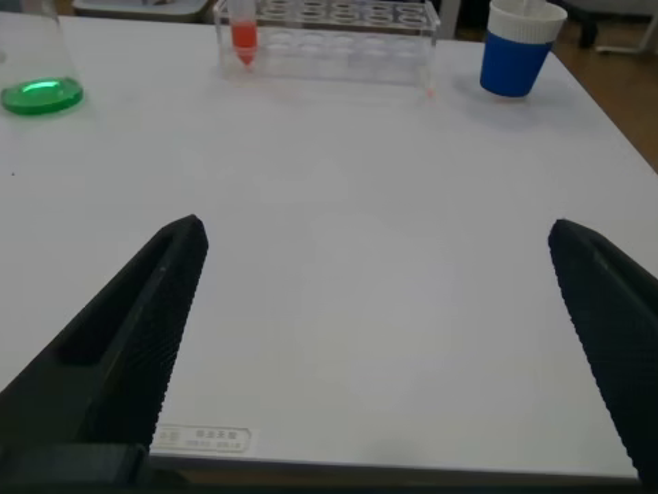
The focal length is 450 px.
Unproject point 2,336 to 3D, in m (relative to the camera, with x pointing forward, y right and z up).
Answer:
(0.256, -0.185, -0.051)

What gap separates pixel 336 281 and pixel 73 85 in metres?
0.345

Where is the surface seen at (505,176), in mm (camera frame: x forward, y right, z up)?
(390, 157, 63)

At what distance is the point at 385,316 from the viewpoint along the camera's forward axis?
27.6 cm

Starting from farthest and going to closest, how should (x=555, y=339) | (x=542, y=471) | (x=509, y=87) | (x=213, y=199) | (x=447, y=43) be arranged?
(x=447, y=43), (x=509, y=87), (x=213, y=199), (x=555, y=339), (x=542, y=471)

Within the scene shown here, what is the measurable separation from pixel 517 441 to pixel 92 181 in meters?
0.353

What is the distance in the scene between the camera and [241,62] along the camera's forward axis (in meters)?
0.522

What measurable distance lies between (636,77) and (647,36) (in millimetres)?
394

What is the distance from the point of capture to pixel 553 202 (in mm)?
364

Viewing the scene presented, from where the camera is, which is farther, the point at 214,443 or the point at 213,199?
the point at 213,199

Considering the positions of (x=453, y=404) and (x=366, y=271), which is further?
(x=366, y=271)

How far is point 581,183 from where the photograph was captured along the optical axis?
387 mm

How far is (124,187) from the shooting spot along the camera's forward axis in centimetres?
36.1

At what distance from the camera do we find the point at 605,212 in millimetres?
357

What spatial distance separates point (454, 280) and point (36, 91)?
40.9 centimetres

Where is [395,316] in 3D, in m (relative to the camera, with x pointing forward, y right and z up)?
(0.276, 0.042, -0.043)

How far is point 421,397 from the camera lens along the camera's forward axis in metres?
0.237

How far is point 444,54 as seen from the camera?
59.2cm

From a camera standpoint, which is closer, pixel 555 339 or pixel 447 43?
pixel 555 339

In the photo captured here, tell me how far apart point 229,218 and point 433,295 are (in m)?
0.160

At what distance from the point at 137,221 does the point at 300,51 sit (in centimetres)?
30.5

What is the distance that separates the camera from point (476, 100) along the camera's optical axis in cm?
49.3

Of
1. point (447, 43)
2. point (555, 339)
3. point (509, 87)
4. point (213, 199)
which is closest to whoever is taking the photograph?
point (555, 339)
